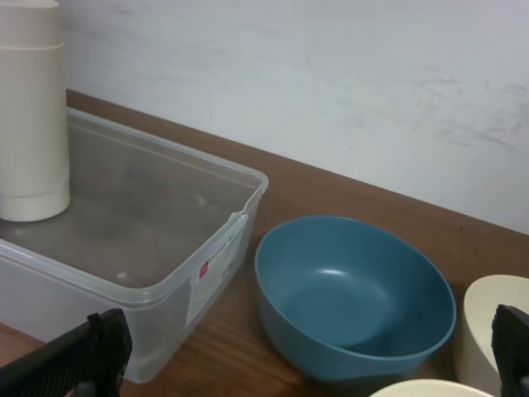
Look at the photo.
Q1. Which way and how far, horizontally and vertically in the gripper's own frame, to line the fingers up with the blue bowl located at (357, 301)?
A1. Go 54 mm to the right and 172 mm down.

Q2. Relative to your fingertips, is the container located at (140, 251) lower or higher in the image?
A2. In the image, the container located at (140, 251) appears higher than the fingertips.

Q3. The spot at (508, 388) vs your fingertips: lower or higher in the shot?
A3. The spot at (508, 388) is lower in the shot.

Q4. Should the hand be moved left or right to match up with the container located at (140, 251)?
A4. I'm going with left.

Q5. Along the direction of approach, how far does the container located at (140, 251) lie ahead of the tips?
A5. About 230 mm along the axis.

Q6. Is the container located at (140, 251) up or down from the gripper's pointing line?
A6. For pointing at the container located at (140, 251), the required vertical shift in the gripper's own frame is down.

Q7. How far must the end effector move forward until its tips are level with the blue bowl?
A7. Approx. 211 mm.

